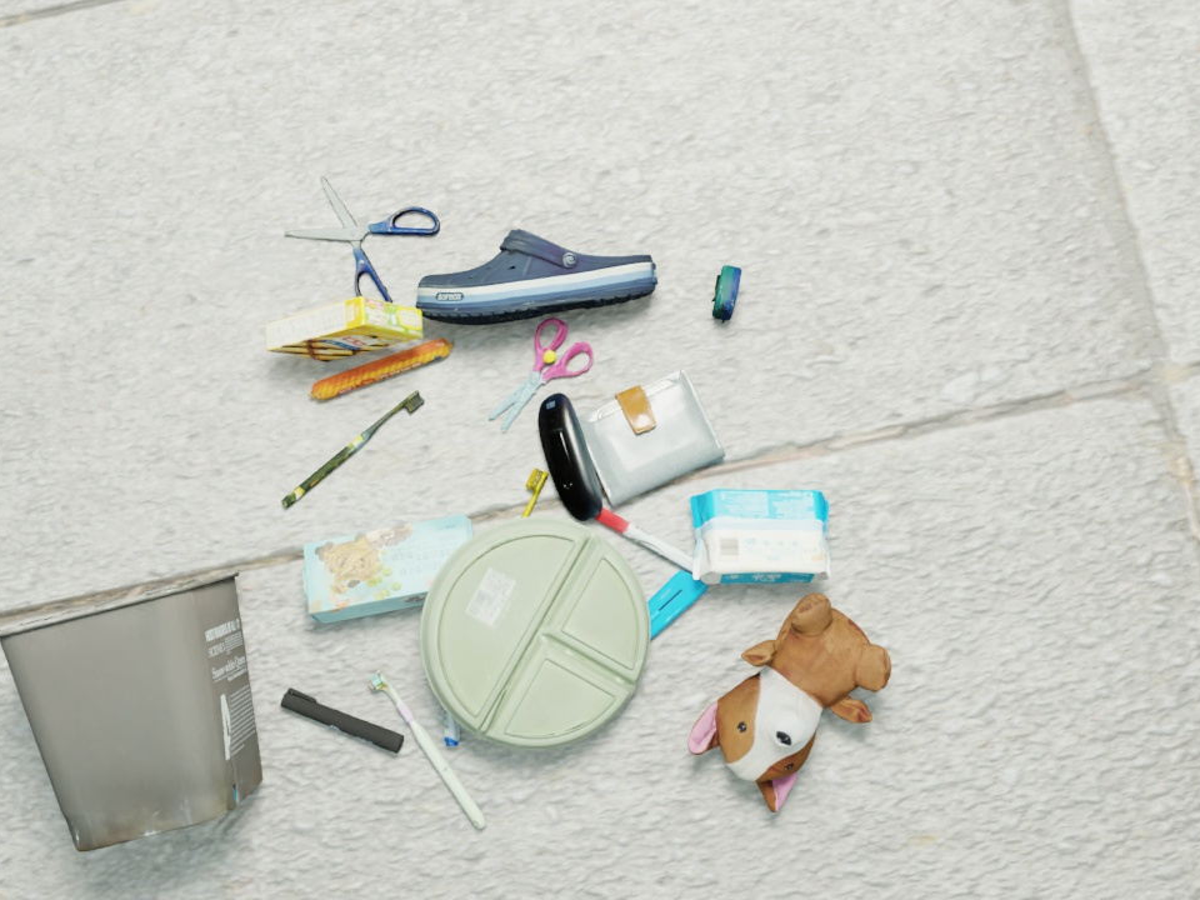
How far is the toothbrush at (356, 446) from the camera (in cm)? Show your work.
Opposite edges: (281, 503), (421, 396)
Actual size parallel to the image plane ≈ 18.6 cm
Size in the image = sqrt((421 - 281)^2 + (503 - 396)^2) = 176 px
Focal length ≈ 1150 px
Depth = focal length * actual size / size in the image = 1150 * 18.6 / 176 = 121.5 cm
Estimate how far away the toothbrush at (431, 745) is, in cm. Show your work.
Opposite edges: (372, 674), (485, 827)
Actual size parallel to the image plane ≈ 19.2 cm
Size in the image = sqrt((485 - 372)^2 + (827 - 674)^2) = 190 px
Depth = focal length * actual size / size in the image = 1150 * 19.2 / 190 = 116.2 cm
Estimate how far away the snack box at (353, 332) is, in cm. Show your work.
Opposite edges: (265, 347), (420, 311)
Actual size parallel to the image plane ≈ 16.1 cm
Size in the image = sqrt((420 - 265)^2 + (347 - 311)^2) = 159 px
Depth = focal length * actual size / size in the image = 1150 * 16.1 / 159 = 116.4 cm
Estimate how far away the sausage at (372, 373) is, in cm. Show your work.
Opposite edges: (310, 395), (451, 344)
Actual size parallel to the image plane ≈ 16.0 cm
Size in the image = sqrt((451 - 310)^2 + (395 - 344)^2) = 150 px
Depth = focal length * actual size / size in the image = 1150 * 16.0 / 150 = 122.7 cm
